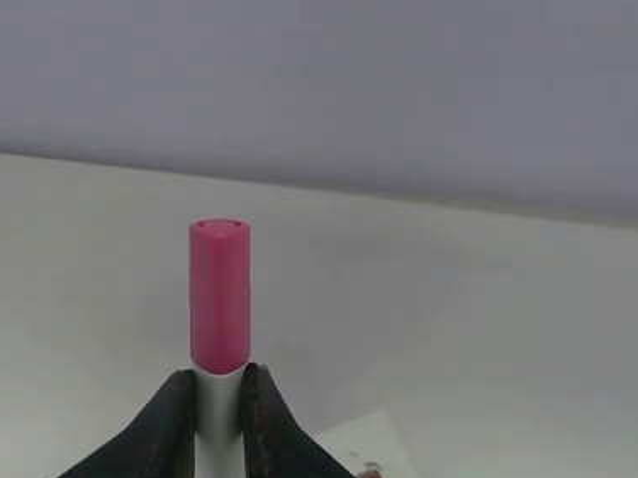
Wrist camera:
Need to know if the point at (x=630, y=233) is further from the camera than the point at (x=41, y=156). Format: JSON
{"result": false}
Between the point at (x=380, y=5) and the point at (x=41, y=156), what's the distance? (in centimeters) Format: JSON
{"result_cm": 29.7}
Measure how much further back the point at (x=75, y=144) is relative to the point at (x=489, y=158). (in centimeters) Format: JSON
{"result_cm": 7.7}
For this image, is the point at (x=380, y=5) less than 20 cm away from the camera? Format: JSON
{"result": false}
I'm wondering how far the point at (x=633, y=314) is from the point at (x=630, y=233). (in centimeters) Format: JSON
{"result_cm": 5.6}
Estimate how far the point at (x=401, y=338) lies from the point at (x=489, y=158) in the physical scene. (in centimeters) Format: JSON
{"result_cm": 11.6}
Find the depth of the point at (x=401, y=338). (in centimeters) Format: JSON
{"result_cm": 37.9}
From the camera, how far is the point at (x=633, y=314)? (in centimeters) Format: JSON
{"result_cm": 37.4}
